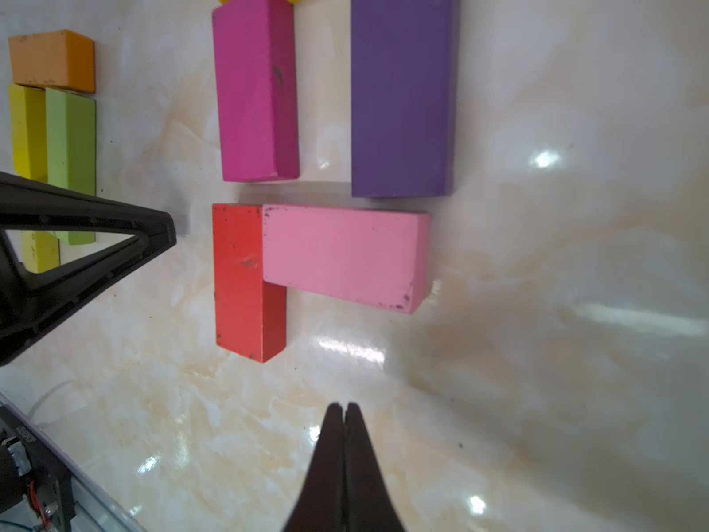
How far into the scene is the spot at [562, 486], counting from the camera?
Around 9.4 cm.
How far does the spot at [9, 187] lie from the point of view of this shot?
That's 9.8 cm.
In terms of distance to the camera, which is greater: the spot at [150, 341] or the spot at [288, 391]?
The spot at [150, 341] is further.
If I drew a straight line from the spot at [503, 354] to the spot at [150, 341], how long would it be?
About 20.5 cm.
